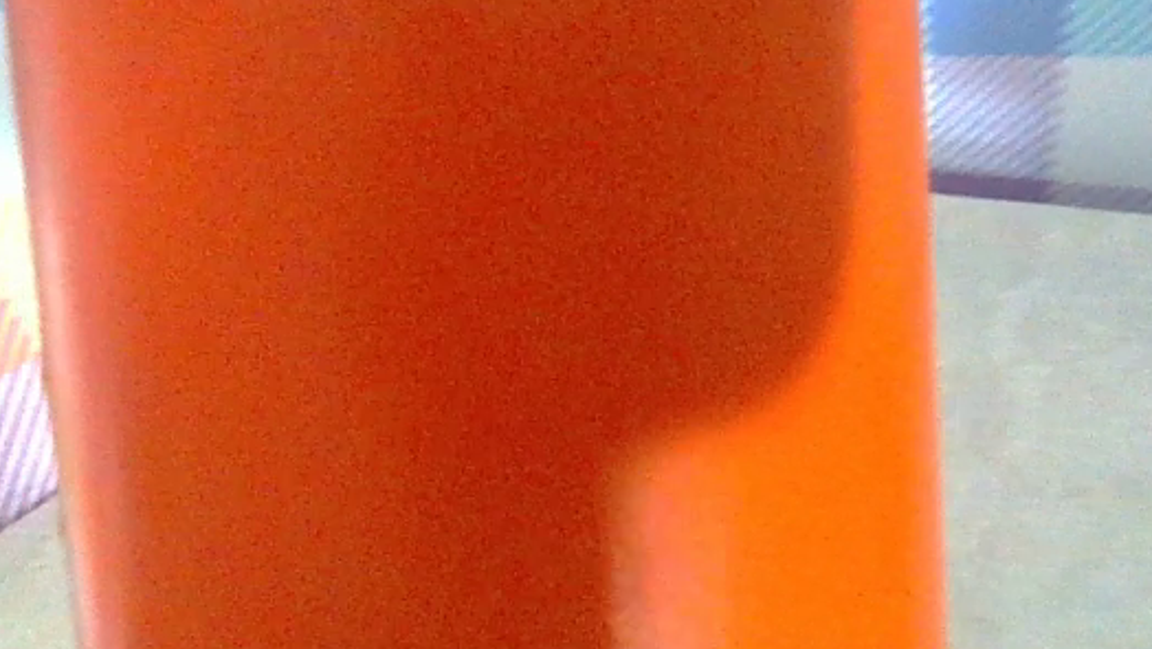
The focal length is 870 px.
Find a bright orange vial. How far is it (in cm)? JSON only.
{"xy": [462, 335], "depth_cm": 4.6}
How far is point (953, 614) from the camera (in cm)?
32.0
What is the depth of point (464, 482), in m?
0.05
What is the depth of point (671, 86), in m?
0.05
